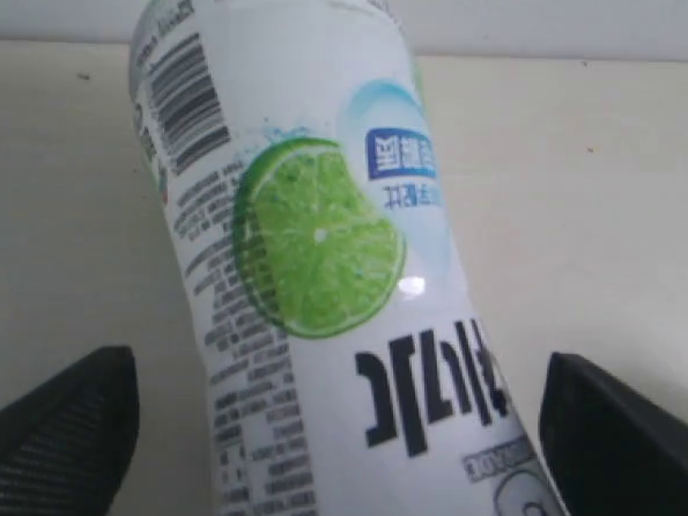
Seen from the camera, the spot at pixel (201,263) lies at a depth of 11 centimeters.
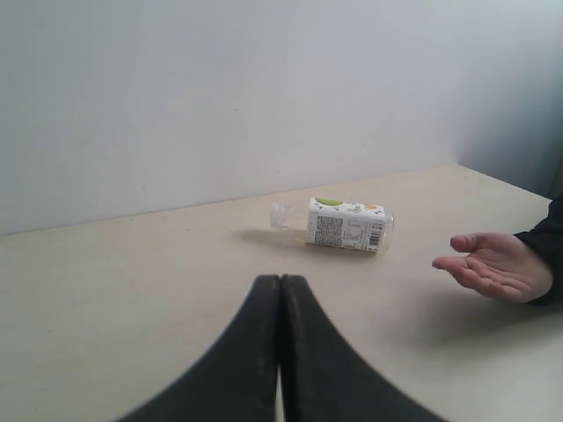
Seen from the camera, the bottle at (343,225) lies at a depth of 62 centimeters.
